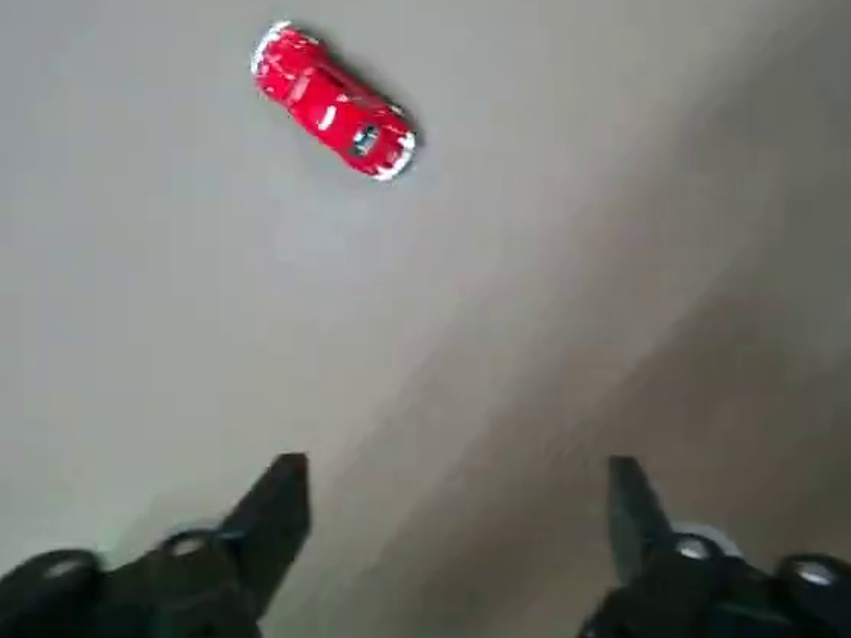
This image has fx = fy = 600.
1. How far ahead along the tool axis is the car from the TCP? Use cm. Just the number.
22.7
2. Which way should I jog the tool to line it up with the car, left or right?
left
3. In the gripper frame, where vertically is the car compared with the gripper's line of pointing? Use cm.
up 13.3
